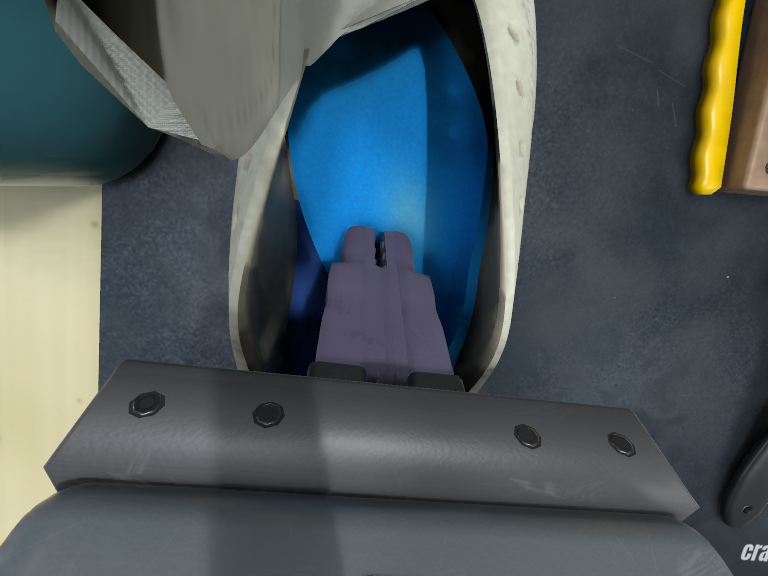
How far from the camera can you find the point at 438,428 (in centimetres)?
6.3

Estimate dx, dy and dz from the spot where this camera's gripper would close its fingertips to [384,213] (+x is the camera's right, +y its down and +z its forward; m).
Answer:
(0.005, -0.019, 0.002)

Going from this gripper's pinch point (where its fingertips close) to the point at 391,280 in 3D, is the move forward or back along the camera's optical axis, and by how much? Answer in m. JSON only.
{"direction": "back", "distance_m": 0.037}

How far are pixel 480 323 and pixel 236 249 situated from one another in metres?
0.073

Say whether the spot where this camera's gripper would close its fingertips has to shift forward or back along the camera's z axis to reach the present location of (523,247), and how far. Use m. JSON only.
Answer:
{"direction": "forward", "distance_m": 0.027}

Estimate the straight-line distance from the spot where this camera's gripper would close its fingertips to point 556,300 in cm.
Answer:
9.7

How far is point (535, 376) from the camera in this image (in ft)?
0.633

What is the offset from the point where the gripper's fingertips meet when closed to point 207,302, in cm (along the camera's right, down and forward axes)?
(-7.6, 1.8, 2.0)

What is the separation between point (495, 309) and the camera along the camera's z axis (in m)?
0.102

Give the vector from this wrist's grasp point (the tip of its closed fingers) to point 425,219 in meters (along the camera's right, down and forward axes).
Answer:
(0.021, -0.016, 0.001)

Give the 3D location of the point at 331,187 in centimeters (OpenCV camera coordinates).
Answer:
(-2.1, -4.0, 15.2)

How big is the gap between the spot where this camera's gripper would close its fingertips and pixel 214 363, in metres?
0.092

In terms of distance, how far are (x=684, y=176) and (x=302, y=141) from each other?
0.177 metres

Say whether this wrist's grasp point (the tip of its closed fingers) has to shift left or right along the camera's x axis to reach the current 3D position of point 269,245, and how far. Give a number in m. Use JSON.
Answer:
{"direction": "left", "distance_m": 0.035}

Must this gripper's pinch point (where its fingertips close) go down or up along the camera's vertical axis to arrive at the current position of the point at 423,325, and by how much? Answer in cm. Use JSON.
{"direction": "down", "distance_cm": 2.1}

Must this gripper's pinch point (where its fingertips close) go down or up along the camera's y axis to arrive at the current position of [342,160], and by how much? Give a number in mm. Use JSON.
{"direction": "up", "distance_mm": 39}

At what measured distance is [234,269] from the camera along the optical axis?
84 mm

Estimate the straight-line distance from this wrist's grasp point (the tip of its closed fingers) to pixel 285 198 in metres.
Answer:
0.041

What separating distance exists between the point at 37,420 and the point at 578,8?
0.307 m

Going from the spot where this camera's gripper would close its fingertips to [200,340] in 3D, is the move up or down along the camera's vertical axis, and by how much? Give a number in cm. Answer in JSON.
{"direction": "down", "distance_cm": 3.6}
